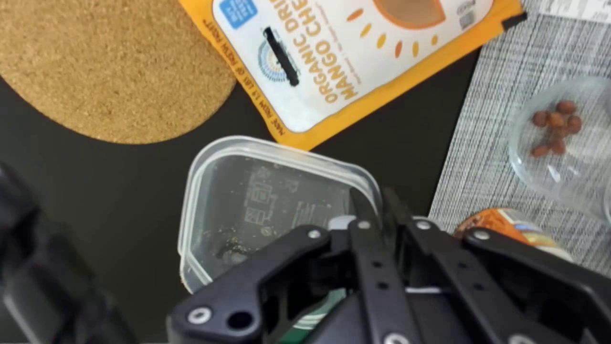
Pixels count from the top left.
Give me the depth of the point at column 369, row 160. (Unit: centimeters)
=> 29.8 centimeters
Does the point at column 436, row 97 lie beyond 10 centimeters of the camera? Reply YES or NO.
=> YES
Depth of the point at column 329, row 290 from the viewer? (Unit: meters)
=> 0.125 meters
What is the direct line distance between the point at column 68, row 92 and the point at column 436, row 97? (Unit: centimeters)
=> 28.0 centimeters
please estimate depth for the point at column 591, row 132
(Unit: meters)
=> 0.290 meters
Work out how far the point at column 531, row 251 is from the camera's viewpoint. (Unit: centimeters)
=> 11.2 centimeters
